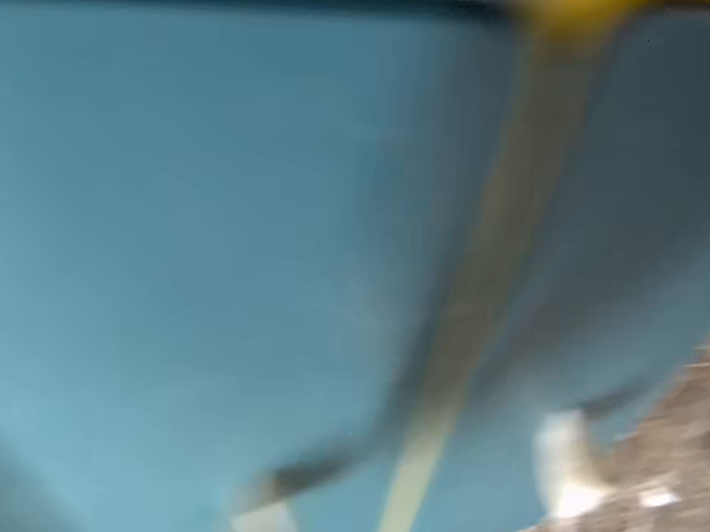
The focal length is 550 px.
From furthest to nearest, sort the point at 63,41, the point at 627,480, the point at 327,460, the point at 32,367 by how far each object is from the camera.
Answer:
the point at 627,480, the point at 327,460, the point at 32,367, the point at 63,41

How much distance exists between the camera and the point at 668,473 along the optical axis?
0.465ft

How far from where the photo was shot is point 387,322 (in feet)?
0.266

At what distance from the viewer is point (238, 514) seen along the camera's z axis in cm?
11.0

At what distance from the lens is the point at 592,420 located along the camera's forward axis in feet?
0.442

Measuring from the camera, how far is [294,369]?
0.083 metres

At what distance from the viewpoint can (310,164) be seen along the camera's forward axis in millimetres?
61

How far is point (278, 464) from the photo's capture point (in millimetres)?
101

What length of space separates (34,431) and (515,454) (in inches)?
3.99

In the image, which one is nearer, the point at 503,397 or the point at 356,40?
the point at 356,40

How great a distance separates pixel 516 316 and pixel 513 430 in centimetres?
4.4

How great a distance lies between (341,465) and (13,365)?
6.0 cm

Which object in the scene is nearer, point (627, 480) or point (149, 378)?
point (149, 378)

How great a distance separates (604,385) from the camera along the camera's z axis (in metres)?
0.121

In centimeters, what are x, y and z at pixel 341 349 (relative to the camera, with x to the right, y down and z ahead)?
(-0.2, 1.2, 8.3)

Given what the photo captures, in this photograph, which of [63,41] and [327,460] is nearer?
[63,41]

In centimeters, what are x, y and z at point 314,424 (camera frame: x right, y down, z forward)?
(-0.6, 2.6, 9.5)

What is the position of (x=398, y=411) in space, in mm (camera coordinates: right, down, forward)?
(8, 26, 100)

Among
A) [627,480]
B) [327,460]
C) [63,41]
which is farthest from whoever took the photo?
[627,480]

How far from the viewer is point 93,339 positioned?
7.0 centimetres

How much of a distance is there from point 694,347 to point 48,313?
0.131 m

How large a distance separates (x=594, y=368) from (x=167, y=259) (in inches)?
3.51

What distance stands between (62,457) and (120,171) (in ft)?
0.153
